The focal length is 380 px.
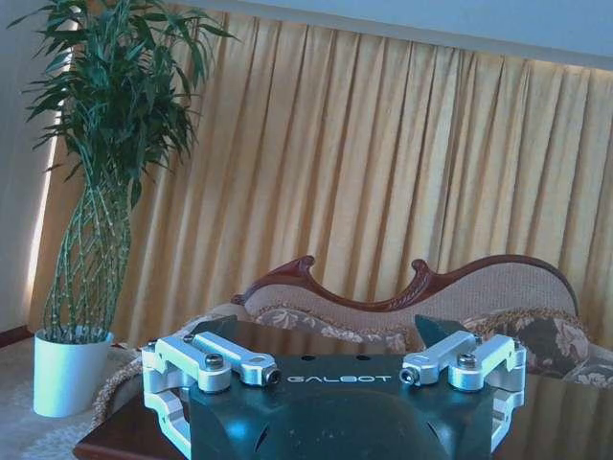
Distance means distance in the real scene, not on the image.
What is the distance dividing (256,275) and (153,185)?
891 mm

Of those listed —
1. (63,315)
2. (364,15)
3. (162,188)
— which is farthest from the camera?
(162,188)

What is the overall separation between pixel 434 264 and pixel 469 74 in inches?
49.49

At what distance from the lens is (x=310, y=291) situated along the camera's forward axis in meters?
1.868

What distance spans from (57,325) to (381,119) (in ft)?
6.950

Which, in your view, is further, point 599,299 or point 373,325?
point 599,299

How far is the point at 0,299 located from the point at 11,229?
17.21 inches

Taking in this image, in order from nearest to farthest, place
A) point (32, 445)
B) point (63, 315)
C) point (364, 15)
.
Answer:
point (32, 445) → point (63, 315) → point (364, 15)

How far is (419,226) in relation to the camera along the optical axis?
2359 mm

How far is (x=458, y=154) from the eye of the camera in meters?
2.406

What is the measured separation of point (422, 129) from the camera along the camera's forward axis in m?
2.387

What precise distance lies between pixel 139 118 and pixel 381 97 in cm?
147.1

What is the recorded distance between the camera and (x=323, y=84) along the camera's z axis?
95.99 inches

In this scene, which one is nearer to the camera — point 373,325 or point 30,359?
point 373,325

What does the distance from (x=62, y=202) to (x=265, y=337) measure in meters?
2.419

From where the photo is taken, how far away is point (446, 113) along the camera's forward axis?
2371mm

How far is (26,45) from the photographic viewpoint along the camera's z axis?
6.019 ft

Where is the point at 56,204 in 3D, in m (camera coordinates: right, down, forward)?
(-1.667, -0.199, 2.476)

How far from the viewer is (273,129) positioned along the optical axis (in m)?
2.449

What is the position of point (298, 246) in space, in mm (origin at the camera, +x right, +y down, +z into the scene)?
(-62, 78, 2427)

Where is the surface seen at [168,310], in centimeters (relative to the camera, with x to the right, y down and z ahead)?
(-90.9, 49.6, 244.5)

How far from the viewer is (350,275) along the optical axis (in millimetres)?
2409

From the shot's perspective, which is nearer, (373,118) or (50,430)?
(50,430)
